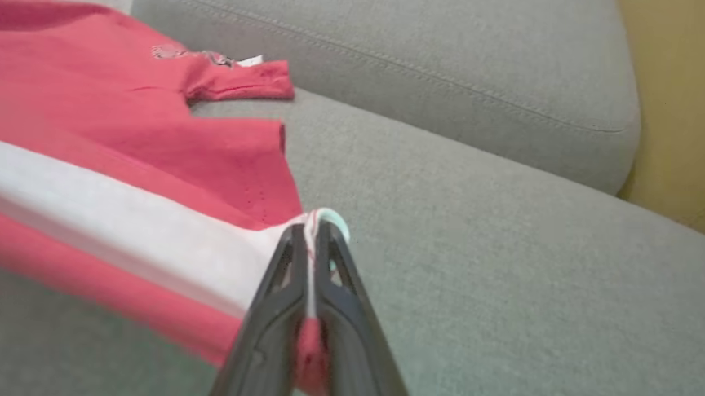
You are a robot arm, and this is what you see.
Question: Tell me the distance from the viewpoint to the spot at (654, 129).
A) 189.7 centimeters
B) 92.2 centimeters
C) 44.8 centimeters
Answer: C) 44.8 centimeters

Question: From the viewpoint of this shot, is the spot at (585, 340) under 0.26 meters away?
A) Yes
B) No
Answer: A) Yes

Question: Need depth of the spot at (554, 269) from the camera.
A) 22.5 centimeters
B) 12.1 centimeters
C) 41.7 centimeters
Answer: A) 22.5 centimeters

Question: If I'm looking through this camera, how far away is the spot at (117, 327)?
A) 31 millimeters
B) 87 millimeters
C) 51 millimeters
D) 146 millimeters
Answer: D) 146 millimeters

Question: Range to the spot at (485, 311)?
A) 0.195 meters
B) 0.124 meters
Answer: A) 0.195 meters

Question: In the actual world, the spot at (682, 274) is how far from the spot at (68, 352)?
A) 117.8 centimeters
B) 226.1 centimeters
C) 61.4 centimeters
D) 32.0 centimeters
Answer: D) 32.0 centimeters

